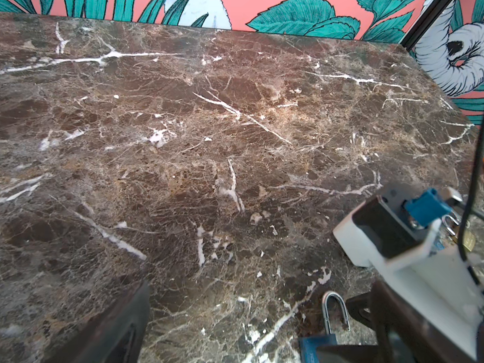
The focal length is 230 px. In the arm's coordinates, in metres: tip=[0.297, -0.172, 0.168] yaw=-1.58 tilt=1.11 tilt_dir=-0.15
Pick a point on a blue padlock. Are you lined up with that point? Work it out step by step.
Blue padlock: at (310, 343)
Going straight down, the gripper lands at: (209, 321)
Error right in the image ≈ 0.094 m
Error up in the image ≈ -0.017 m
Image right, in the arm's axes = (cos(yaw), sin(yaw)) = (cos(-1.58), sin(-1.58)) = (-0.009, -1.000)
Image up, in the arm's axes = (-sin(yaw), cos(yaw)) = (1.000, -0.009)
Move = error right × image right + error up × image up = 0.094 × (-0.009, -1.000) + (-0.017) × (1.000, -0.009) = (-0.018, -0.094) m
New position = tip + move = (0.297, -0.172) + (-0.018, -0.094) = (0.279, -0.266) m
Length of the move = √((-0.018)² + (-0.094)²) = 0.096 m
Lined up (within 0.02 m)? 0.096 ≥ 0.02, so no
